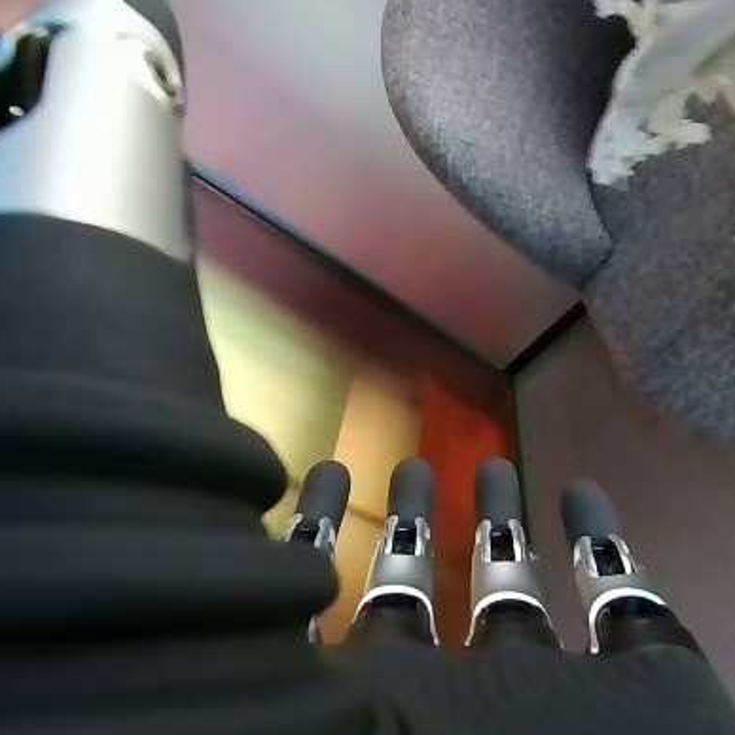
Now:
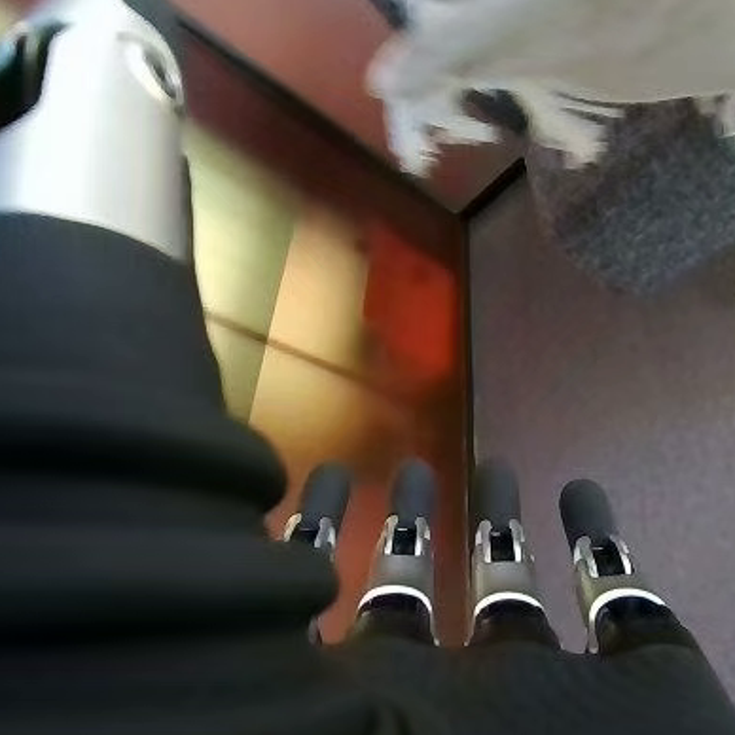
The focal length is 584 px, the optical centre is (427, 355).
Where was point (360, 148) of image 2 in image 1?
[413, 314]
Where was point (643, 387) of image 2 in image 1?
[730, 544]
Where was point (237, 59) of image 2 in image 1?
[304, 243]
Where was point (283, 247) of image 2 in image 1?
[340, 404]
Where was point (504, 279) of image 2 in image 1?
[558, 430]
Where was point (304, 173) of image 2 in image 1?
[360, 335]
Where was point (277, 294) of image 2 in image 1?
[335, 447]
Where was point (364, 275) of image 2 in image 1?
[417, 428]
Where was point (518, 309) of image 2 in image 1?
[575, 461]
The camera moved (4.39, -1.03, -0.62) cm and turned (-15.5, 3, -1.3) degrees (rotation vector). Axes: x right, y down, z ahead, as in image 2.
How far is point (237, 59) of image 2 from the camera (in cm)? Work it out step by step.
Match in image 1: (304, 243)
Lens distortion: too large to triangulate
Depth ≈ 123.5 cm
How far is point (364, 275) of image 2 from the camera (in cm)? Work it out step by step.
Match in image 1: (417, 428)
Lens distortion: small
Corrected for the turn = (417, 428) rotated by (15.5, -3, 1.3) degrees = (386, 268)
Disparity in x = 386 − 364 = 22 px
Pixels from centre = 386 − 427 = -41 px
Depth = (focal length × move right − pixels from centre × move ahead) / disparity = (584 × 4.39 − (-41) × (-0.62)) / 22 = (2563.76 − 25.42) / 22 = 2538.34 / 22 = 115.4 cm
